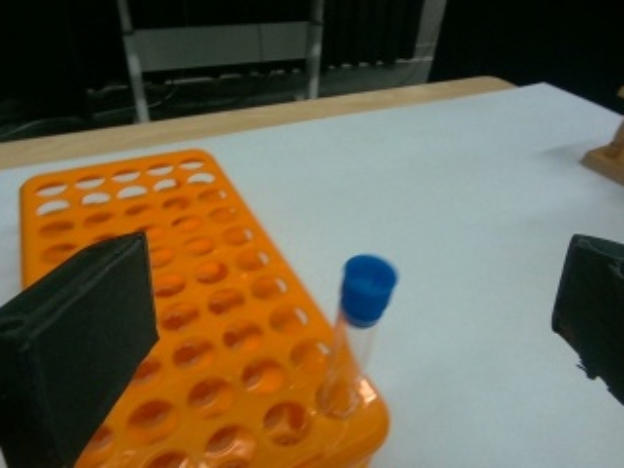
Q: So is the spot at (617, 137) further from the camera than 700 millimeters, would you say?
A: No
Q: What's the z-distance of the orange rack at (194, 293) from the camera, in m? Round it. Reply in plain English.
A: The orange rack at (194, 293) is at a depth of 0.21 meters.
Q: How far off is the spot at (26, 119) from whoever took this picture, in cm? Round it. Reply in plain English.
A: The spot at (26, 119) has a depth from the camera of 172 centimeters.
